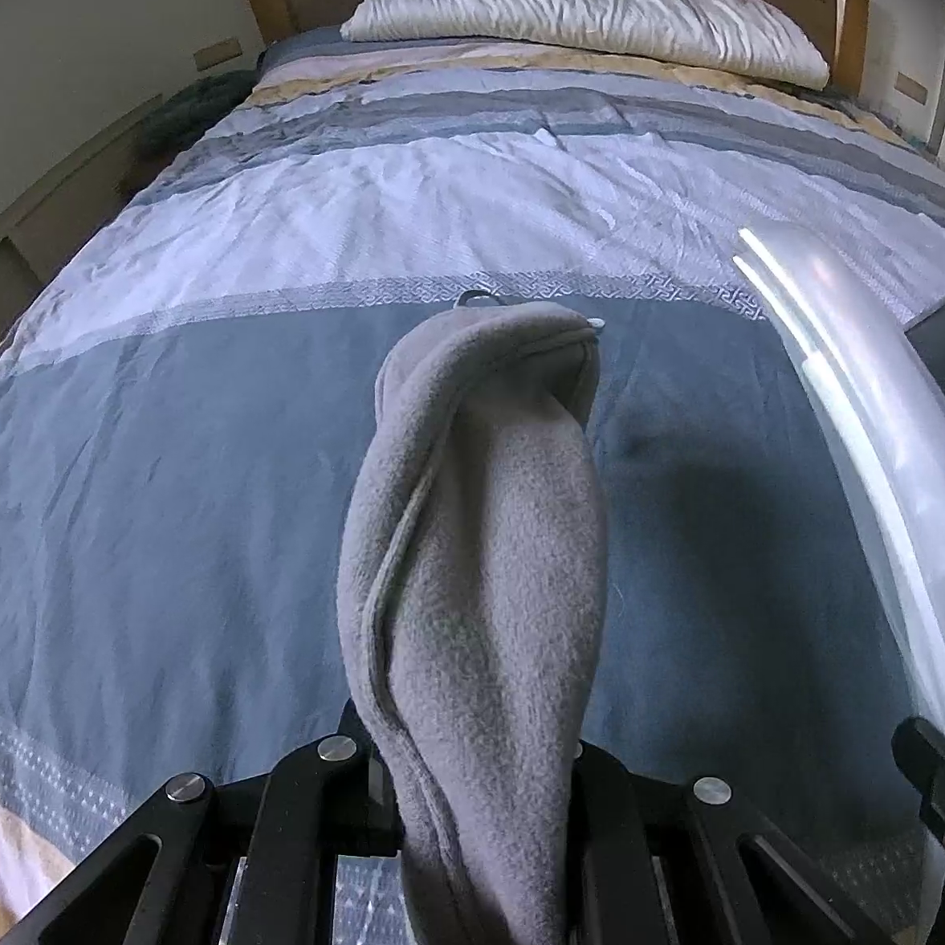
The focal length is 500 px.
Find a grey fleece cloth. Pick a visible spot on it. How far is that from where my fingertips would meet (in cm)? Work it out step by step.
Where the fingertips would meet: pixel (446, 661), depth ≈ 13.1 cm
Grey fleece cloth: pixel (474, 539), depth ≈ 8.4 cm
Forward = object depth − fingertip depth = 8.4 − 13.1 = -4.7 cm
Right of the fingertips ≈ 0.5 cm
Down from the fingertips ≈ -3.4 cm
Distance = √(forward² + right² + down²) = √((-4.7)² + 0.5² + (-3.4)²) = 5.8 cm
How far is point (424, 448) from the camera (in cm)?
8.6
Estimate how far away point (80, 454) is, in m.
0.252
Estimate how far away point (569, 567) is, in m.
0.081
